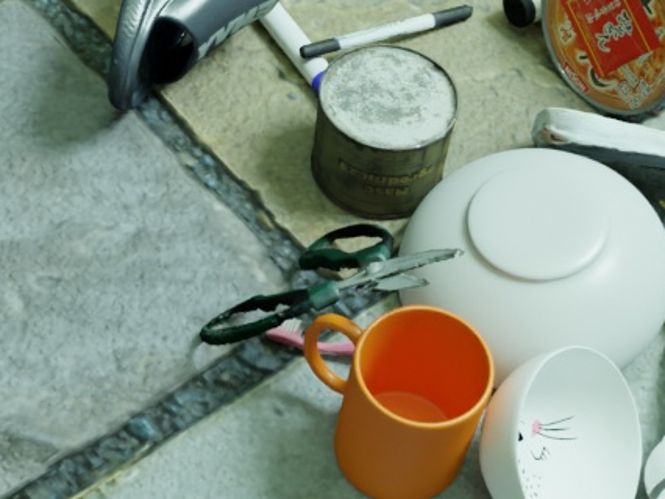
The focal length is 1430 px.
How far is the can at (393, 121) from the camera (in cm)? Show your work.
Opposite edges: (384, 45), (384, 220)
Physical size ≈ 11.4 cm
Size in pixels = 220 − 45 = 175 px
Depth = focal length × physical size ÷ size in pixels = 1430 × 11.4 ÷ 175 = 93.2 cm
